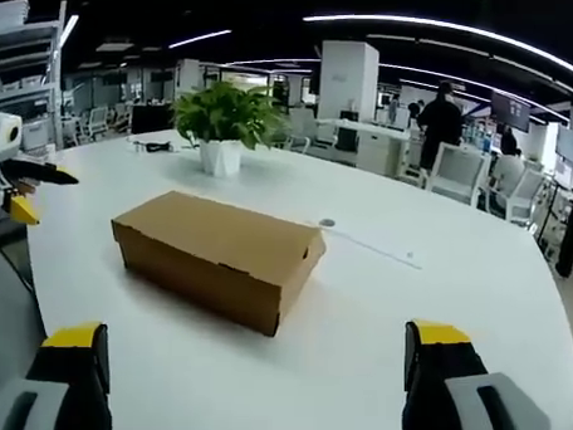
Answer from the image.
Input: Next: pixel (145, 282) or pixel (246, 66), which is closer to the camera?
Output: Pixel (145, 282)
Input: So how far is pixel (179, 421) from pixel (416, 73) (inches)? Round it. Write numbers in words.
Output: Two hundred seventy-six inches
Input: Depth check: which is nearer the camera, pixel (468, 186) or pixel (179, 421)?
Output: Pixel (179, 421)
Input: how far between pixel (113, 195) and pixel (59, 326)
Use inches. Round it. Write numbers in words.
Output: Twenty inches
Input: Which is nearer to the camera, would you say: pixel (59, 326) or pixel (416, 73)?
Output: Pixel (59, 326)
Input: How far does the camera sit from pixel (113, 195) (inches)? Round it. Write numbers in words.
Output: Twenty-six inches
Input: Can you measure pixel (468, 186) to pixel (246, 66) (inches)? Round it. Write numbers in words.
Output: Two hundred twenty-eight inches
